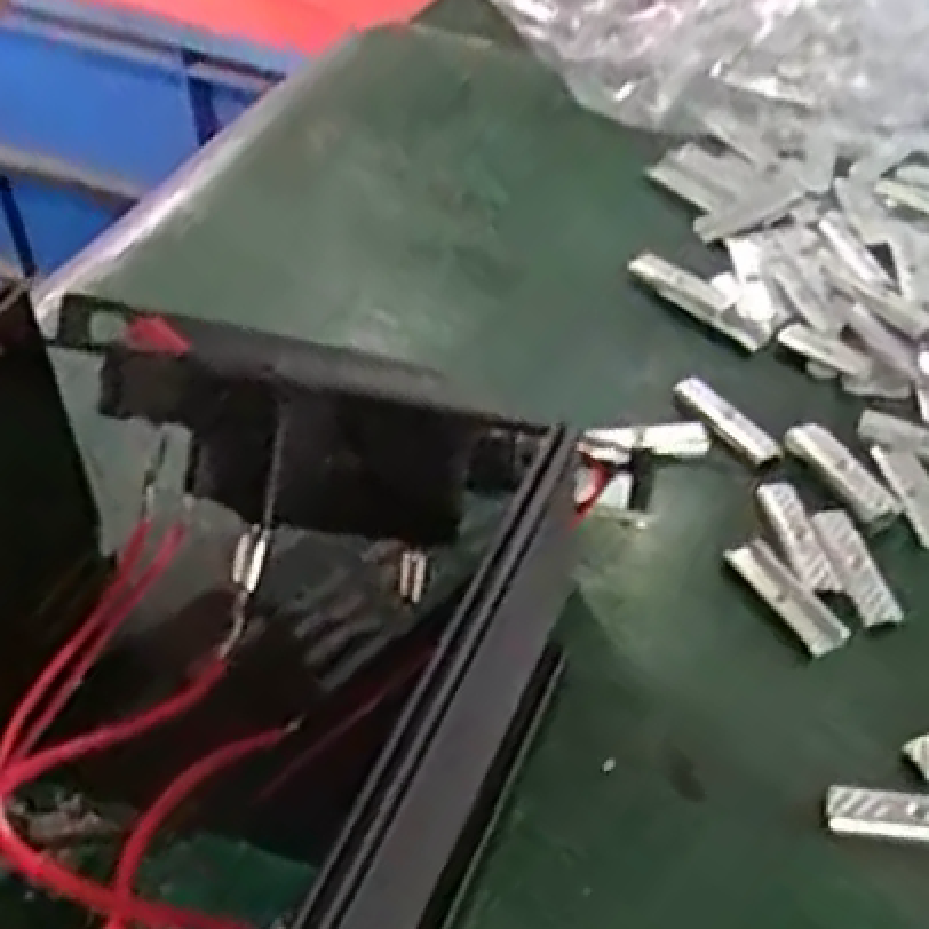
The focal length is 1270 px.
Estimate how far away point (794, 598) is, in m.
0.248
